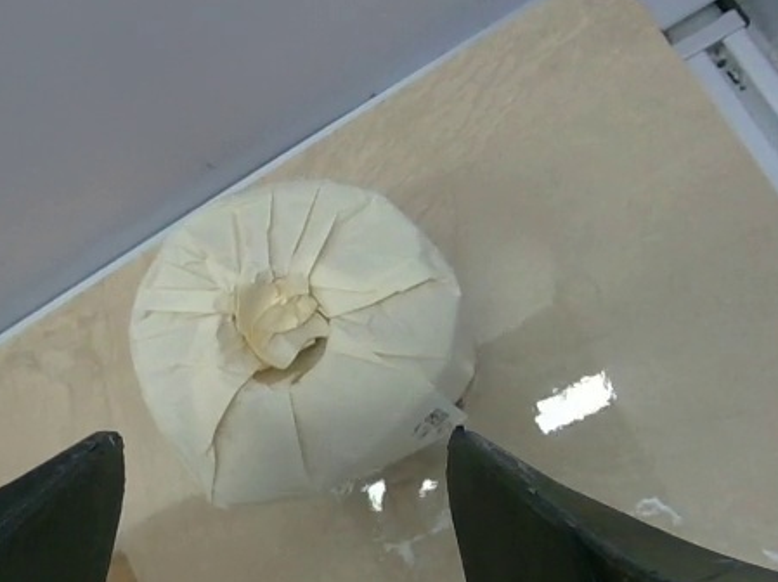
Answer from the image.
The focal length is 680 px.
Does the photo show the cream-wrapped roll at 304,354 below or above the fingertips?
above
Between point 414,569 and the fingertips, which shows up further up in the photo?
the fingertips
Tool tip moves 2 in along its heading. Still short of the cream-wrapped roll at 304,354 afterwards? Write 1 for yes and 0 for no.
1
